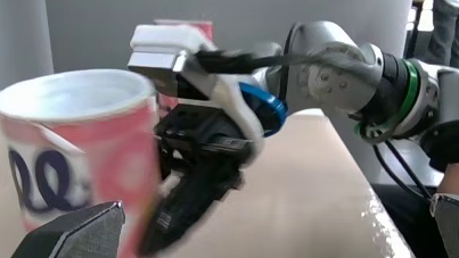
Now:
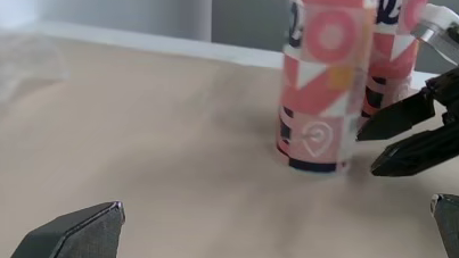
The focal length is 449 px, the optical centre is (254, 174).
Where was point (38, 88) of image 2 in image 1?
out of view
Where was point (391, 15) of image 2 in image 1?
hidden
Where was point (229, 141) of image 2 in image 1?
hidden
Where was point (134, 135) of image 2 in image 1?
out of view
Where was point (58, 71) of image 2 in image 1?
out of view
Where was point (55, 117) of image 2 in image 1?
out of view
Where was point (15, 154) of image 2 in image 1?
out of view
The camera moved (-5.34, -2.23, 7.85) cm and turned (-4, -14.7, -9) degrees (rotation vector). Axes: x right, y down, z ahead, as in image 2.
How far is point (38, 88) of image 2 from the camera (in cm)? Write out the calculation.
Match in image 1: out of view, so can't triangulate
Estimated depth ≈ 47.5 cm
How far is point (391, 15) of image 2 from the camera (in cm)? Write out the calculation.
Match in image 1: hidden, so can't triangulate
Estimated depth ≈ 40.9 cm
